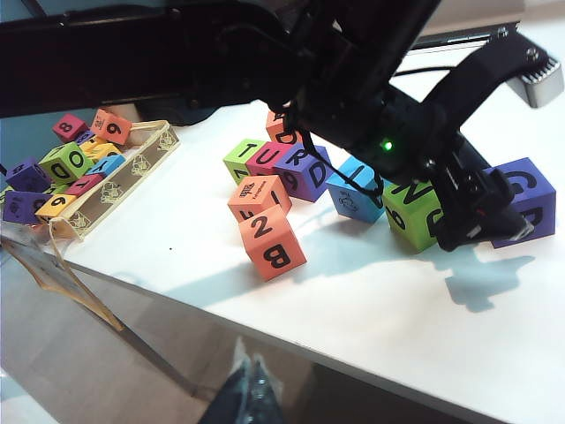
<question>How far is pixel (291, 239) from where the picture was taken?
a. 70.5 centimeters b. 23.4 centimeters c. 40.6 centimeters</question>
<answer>c.</answer>
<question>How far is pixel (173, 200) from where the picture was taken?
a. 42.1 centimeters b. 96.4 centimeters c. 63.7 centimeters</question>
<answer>c.</answer>
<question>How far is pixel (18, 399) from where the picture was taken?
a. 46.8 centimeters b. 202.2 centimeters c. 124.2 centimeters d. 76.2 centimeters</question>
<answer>a.</answer>
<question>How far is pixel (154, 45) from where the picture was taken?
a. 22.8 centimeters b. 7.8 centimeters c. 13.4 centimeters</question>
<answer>a.</answer>
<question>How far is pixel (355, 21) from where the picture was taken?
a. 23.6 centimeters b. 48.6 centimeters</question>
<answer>a.</answer>
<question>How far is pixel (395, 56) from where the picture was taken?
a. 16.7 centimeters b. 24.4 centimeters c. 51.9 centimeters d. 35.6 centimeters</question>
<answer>b.</answer>
